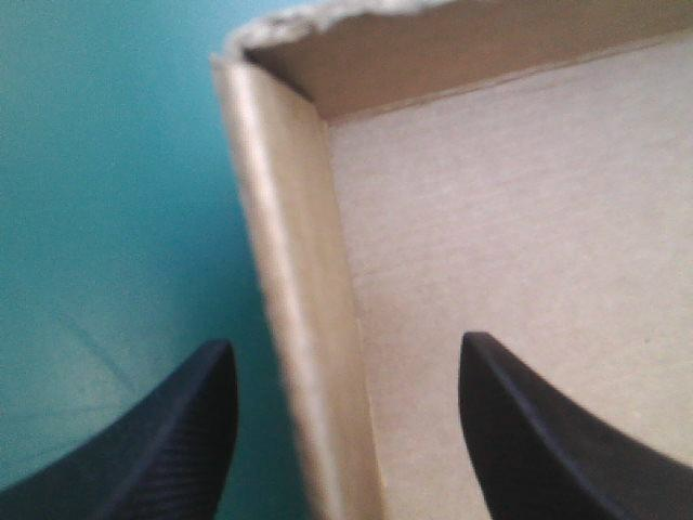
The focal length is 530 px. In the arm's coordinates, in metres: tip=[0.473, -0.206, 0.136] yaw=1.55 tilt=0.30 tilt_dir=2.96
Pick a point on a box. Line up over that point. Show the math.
Box: pixel (458, 167)
Where the gripper would land: (338, 318)
Gap right in the image ≈ 0.039 m
Gap up in the image ≈ 0.048 m
Image right, in the arm's axes = (cos(yaw), sin(yaw)) = (cos(1.55), sin(1.55)) = (0.021, 1.000)
Image up, in the arm's axes = (-sin(yaw), cos(yaw)) = (-1.000, 0.021)
Move = gap right · image right + gap up · image up = 0.039 · (0.021, 1.000) + 0.048 · (-1.000, 0.021) = (-0.047, 0.040) m
Goal = tip + move = (0.473, -0.206) + (-0.047, 0.040) = (0.426, -0.166) m
Distance to move = √((-0.047)² + 0.040²) = 0.062 m
Lined up already (within 0.02 m)? 0.062 ≥ 0.02, so no
